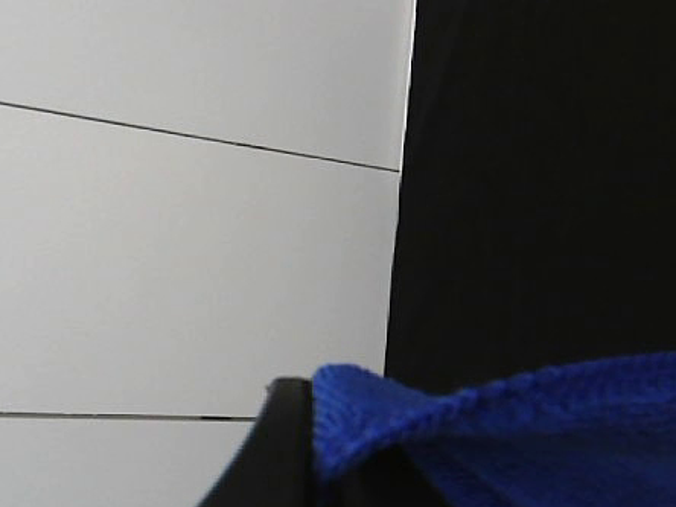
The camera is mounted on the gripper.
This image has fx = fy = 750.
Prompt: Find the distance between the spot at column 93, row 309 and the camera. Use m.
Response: 0.657 m.

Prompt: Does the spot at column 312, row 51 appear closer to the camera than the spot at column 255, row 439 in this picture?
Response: No.

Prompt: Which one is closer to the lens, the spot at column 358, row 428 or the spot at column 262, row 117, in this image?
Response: The spot at column 358, row 428.

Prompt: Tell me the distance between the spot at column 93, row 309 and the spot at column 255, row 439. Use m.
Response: 0.598 m.

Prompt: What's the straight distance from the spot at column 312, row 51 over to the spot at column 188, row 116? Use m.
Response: 0.147 m.

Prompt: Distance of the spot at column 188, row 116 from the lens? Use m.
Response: 0.704 m.

